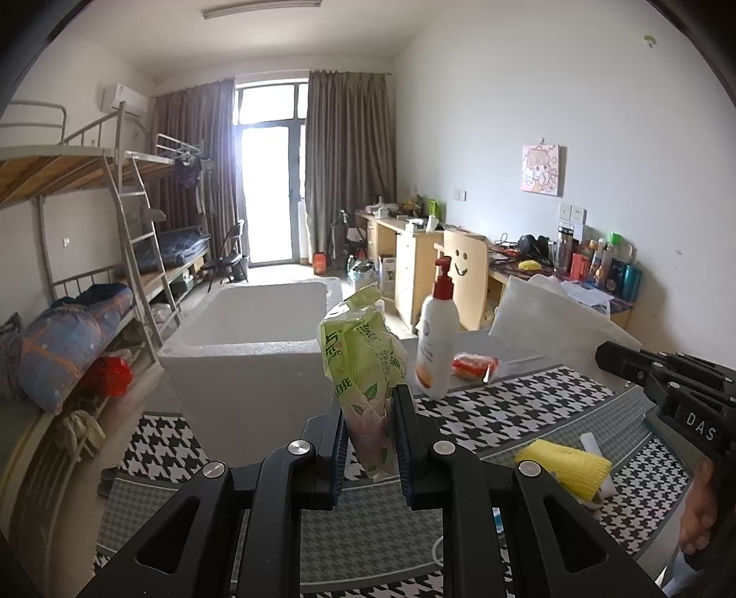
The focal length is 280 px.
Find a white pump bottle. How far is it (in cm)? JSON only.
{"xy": [437, 336], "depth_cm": 35.8}
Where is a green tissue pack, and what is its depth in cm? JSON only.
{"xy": [364, 364], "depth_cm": 10.8}
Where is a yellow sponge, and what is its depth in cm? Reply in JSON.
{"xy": [566, 465], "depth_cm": 22.2}
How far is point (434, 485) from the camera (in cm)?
6.8
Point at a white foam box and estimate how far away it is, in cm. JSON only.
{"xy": [258, 368], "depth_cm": 21.1}
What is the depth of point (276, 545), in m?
0.04
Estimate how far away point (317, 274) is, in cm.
334.9
